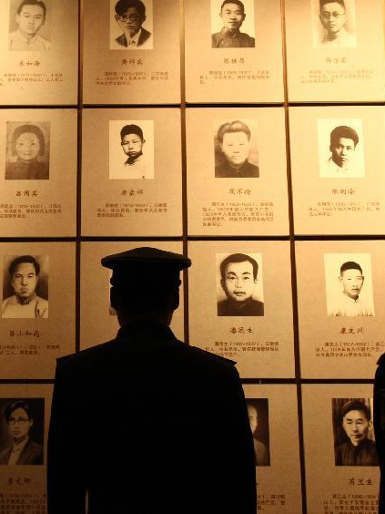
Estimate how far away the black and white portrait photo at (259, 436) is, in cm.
294.9
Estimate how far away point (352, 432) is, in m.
2.943
